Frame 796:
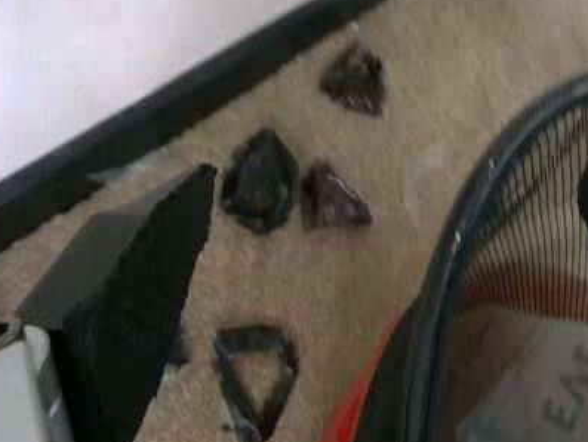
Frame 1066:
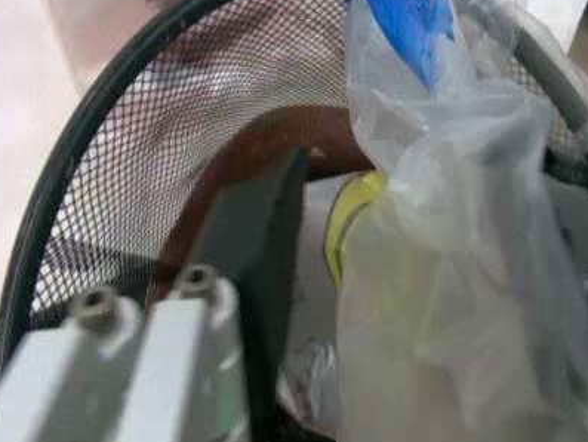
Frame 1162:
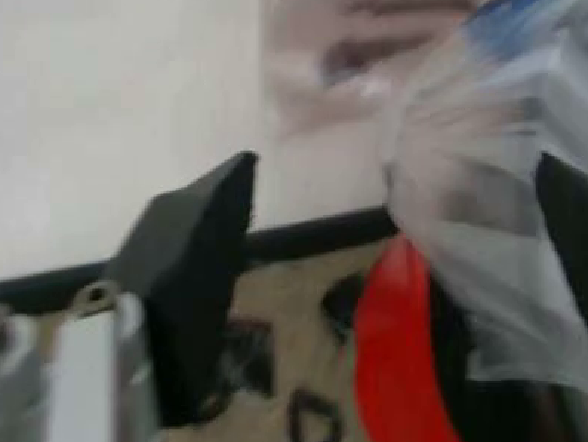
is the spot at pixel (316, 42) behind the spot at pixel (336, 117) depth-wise No
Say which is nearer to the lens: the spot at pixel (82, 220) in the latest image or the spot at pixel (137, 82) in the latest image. The spot at pixel (137, 82) in the latest image
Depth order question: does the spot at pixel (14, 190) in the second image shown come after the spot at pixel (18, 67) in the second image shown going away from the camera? Yes
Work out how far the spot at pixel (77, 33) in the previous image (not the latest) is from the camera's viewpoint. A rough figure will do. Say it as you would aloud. Thirty-five centimetres
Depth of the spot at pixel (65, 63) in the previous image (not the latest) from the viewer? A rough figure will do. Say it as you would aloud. Thirty-seven centimetres
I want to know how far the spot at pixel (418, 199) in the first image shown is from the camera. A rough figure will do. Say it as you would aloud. Forty-three centimetres
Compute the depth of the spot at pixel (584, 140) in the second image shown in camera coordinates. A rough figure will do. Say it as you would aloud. Seventeen centimetres
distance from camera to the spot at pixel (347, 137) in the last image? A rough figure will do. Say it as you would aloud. Forty-nine centimetres
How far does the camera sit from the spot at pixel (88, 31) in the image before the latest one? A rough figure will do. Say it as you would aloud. Thirty-five centimetres
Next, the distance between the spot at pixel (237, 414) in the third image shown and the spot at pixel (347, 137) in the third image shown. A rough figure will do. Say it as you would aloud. Twenty-four centimetres
